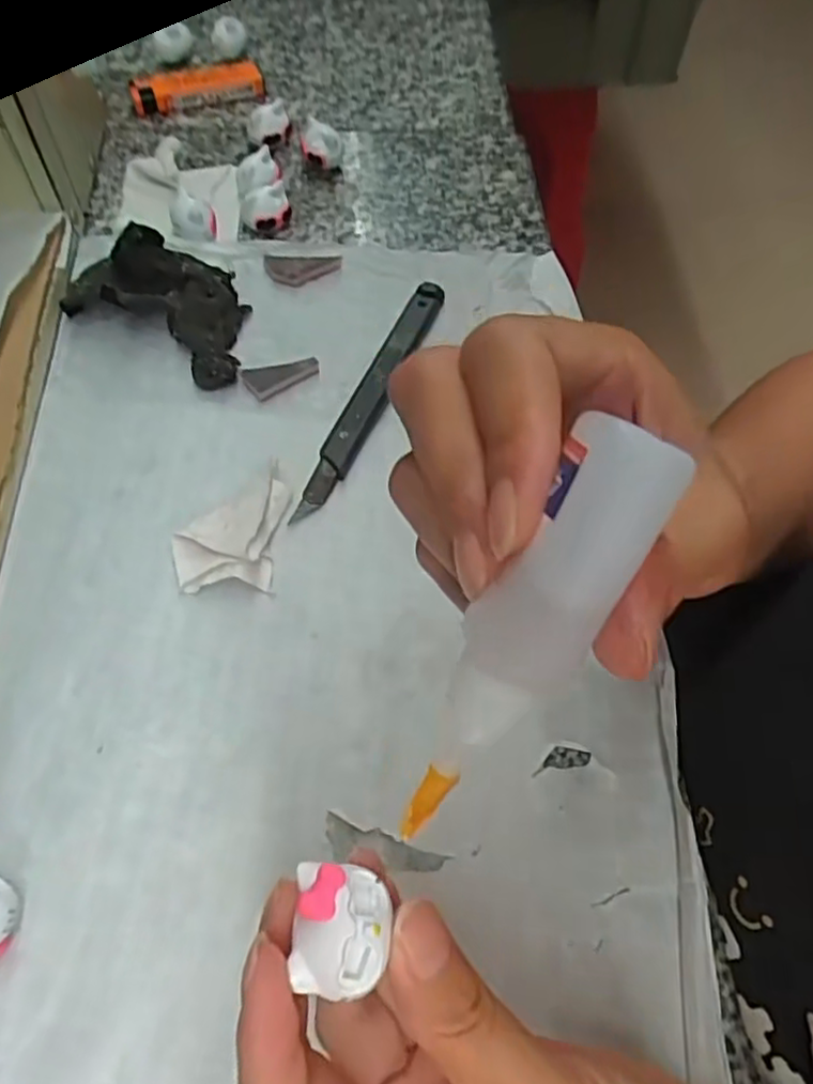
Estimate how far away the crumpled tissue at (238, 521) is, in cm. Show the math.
Edges: (270, 466), (269, 591)
True span parallel to the image plane ≈ 5.0 cm
Span in the image = √((270 − 269)² + (591 − 466)²) = 125 px
Focal length ≈ 740 px
Distance from the camera = focal length × true span / span in the image = 740 × 5.0 / 125 = 29.6 cm
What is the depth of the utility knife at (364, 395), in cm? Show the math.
Edges: (436, 285), (298, 521)
True span parallel to the image plane ≈ 12.4 cm
Span in the image = √((436 − 298)² + (521 − 285)²) = 273 px
Distance from the camera = focal length × true span / span in the image = 740 × 12.4 / 273 = 33.6 cm
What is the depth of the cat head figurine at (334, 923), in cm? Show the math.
Edges: (336, 863), (336, 1002)
True span parallel to the image plane ≈ 2.9 cm
Span in the image = 1002 − 863 = 139 px
Distance from the camera = focal length × true span / span in the image = 740 × 2.9 / 139 = 15.4 cm
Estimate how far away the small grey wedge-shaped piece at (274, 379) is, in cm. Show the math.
Edges: (242, 383), (319, 370)
True span parallel to the image plane ≈ 3.6 cm
Span in the image = √((319 − 242)² + (383 − 370)²) = 78 px
Distance from the camera = focal length × true span / span in the image = 740 × 3.6 / 78 = 34.2 cm
